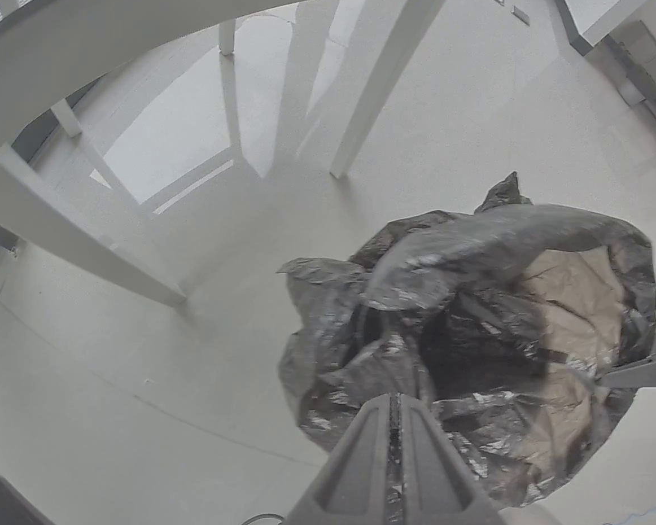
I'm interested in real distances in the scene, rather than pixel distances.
1. Calculate the distance from the spot at (599, 22) to the spot at (219, 438).
approx. 233.7 centimeters
2. Estimate how far from the lens the spot at (320, 171) is.
approx. 50.9 centimeters
3. Along the viewing direction, how far away is the spot at (508, 100)?
approx. 70.3 centimeters
4. does the spot at (436, 191) exceed 27 centimeters in distance from the camera
Write 1 for yes and 0 for no.
1
